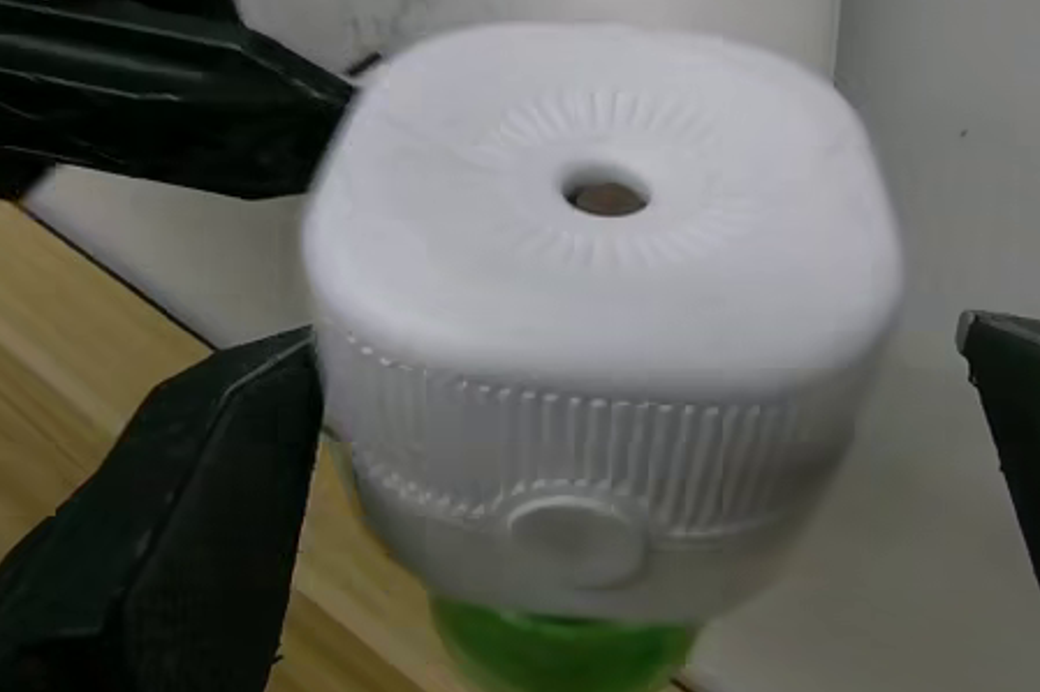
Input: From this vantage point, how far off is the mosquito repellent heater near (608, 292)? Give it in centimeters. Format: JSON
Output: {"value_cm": 8}
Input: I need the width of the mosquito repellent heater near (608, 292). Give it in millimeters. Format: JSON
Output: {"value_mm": 52}
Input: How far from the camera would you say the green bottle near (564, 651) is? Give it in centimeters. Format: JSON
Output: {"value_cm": 10}
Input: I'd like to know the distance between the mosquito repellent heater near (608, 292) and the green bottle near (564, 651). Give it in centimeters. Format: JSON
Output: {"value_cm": 5}
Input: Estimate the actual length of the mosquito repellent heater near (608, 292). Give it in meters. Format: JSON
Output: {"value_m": 0.08}
